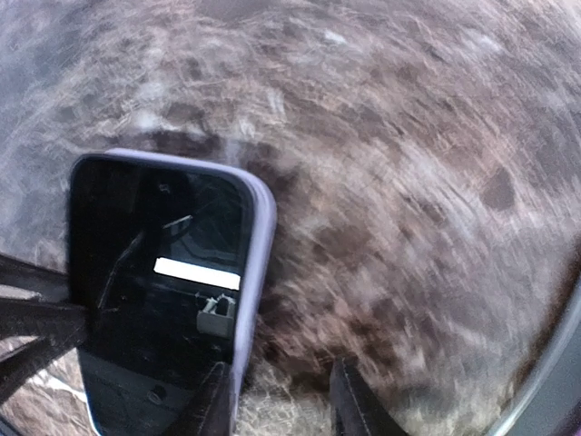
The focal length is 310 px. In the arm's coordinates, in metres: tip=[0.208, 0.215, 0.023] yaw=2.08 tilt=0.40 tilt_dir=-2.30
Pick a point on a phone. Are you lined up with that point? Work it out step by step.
Phone: pixel (170, 233)
Going straight down, the gripper lands at: (288, 356)
Gap right in the picture ≈ -0.034 m
Gap up in the picture ≈ 0.048 m
Picture right, in the arm's axes = (cos(yaw), sin(yaw)) = (cos(2.08), sin(2.08)) = (-0.487, 0.873)
Picture up, in the arm's axes = (-sin(yaw), cos(yaw)) = (-0.873, -0.487)
Move = gap right × picture right + gap up × picture up = -0.034 × (-0.487, 0.873) + 0.048 × (-0.873, -0.487) = (-0.025, -0.053) m
Goal = tip + move = (0.208, 0.215) + (-0.025, -0.053) = (0.183, 0.162) m
Distance to move = √((-0.025)² + (-0.053)²) = 0.059 m
Lined up (within 0.02 m)? 0.059 ≥ 0.02, so no
